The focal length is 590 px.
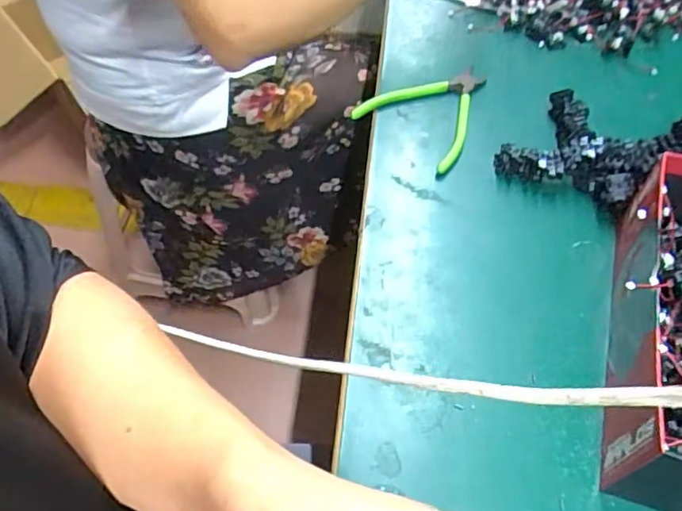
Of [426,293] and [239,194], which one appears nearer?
[426,293]

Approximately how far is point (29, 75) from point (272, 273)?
2.629 ft

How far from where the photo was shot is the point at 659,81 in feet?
2.020

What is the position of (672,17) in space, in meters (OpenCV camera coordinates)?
(0.356, -0.255, 0.635)

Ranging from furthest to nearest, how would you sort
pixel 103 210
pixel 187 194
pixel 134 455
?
pixel 103 210 → pixel 187 194 → pixel 134 455

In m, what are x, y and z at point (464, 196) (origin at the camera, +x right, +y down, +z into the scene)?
(0.111, -0.053, 0.532)

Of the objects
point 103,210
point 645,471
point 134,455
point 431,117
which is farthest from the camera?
point 103,210

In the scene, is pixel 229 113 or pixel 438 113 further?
pixel 229 113

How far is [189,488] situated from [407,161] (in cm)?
36.7

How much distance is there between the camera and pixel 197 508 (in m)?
0.263

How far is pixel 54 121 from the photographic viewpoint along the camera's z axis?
4.712 ft

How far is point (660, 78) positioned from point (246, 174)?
0.552m

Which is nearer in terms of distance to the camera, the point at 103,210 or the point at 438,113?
the point at 438,113

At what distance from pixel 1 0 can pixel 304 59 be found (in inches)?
38.43

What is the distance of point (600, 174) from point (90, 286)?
41.2cm

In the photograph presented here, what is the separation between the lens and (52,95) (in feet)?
4.559

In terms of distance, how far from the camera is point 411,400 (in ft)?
1.384

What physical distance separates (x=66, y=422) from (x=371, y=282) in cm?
25.0

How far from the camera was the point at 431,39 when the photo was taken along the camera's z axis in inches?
25.55

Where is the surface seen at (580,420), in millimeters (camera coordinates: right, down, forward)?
(167, 116, 414)

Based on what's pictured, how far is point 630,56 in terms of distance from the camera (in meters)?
0.621

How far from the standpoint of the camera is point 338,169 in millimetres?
928

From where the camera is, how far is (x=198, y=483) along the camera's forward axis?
0.257 meters
